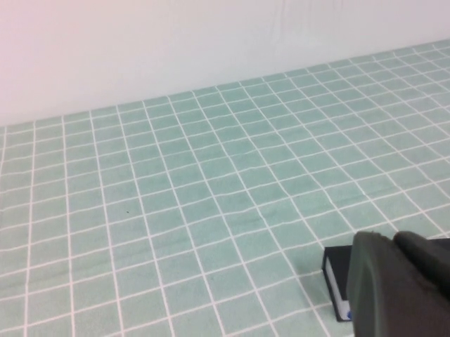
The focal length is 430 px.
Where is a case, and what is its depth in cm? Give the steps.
Position in the image: (336, 271)
Opposite edges: (336, 246), (336, 318)
Apparent size = 318 − 246 = 72 px
Actual size ≈ 7.0 cm
Depth = focal length × actual size / apparent size = 430 × 7.0 / 72 = 41.8 cm
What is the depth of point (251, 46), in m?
0.796
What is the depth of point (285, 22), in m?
0.786
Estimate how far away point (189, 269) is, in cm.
48.4
